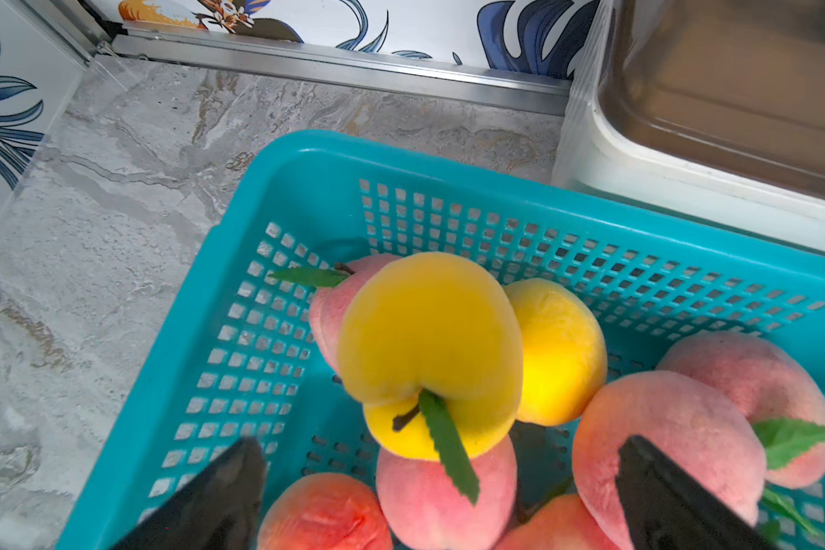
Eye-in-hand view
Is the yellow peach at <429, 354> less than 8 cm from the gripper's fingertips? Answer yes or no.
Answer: Yes
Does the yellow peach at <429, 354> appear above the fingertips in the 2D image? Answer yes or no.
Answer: Yes
